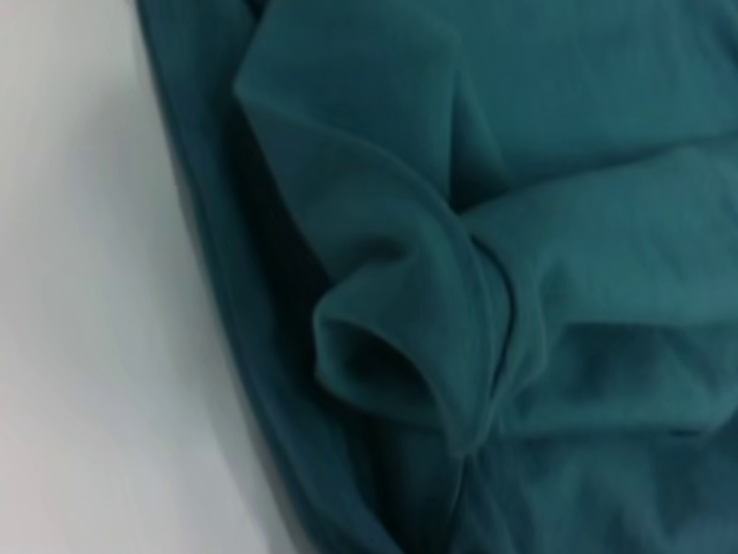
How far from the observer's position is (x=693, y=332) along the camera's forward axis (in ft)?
0.922

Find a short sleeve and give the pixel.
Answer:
[399,353]

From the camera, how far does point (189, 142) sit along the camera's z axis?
20.5 cm

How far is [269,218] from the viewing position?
0.676 feet

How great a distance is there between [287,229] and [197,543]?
0.241ft

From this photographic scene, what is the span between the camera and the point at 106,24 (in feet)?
0.688

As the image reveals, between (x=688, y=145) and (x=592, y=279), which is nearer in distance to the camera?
(x=592, y=279)

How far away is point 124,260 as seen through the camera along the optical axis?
191 mm

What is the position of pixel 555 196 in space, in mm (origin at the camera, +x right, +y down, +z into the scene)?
(44, -19, 203)

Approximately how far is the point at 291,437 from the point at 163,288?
0.044 metres

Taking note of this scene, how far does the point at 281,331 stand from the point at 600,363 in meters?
0.093

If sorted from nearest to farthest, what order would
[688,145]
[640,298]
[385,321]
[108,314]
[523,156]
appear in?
[385,321] < [108,314] < [640,298] < [523,156] < [688,145]

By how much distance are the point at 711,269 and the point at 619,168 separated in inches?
1.53

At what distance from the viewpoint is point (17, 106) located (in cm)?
19.0

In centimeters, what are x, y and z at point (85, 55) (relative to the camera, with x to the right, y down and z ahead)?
(-6.8, -5.3, 20.4)

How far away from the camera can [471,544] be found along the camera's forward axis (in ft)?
0.677

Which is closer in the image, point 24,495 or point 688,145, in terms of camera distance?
point 24,495

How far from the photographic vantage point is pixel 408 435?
8.02 inches
